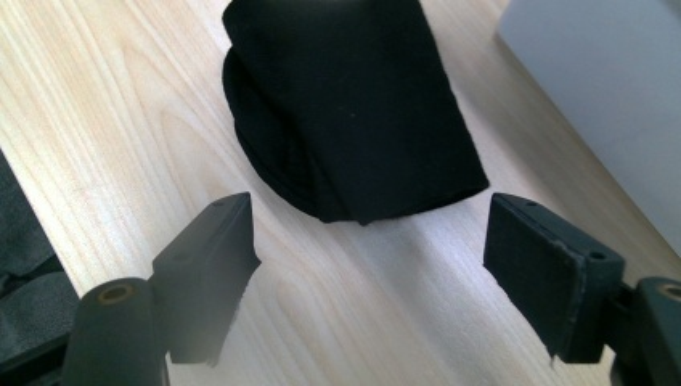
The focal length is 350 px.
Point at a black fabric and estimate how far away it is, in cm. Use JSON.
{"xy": [354, 134], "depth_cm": 13.3}
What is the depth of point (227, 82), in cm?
14.9
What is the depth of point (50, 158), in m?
0.158
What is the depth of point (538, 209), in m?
0.084
